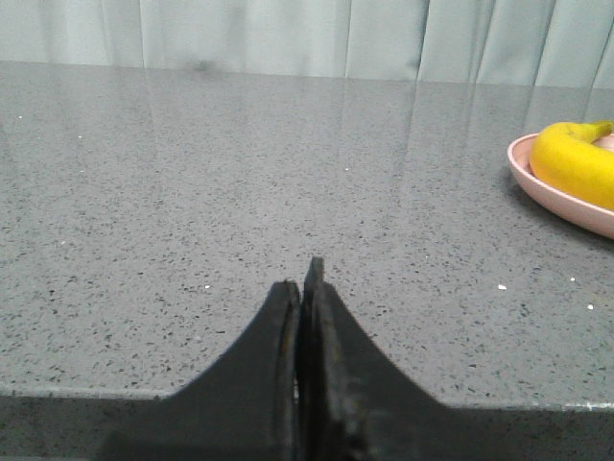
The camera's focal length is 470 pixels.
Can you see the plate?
yes
